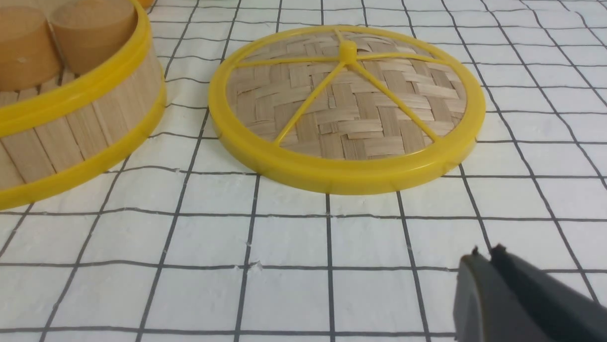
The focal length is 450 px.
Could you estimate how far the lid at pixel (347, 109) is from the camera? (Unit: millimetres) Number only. 336
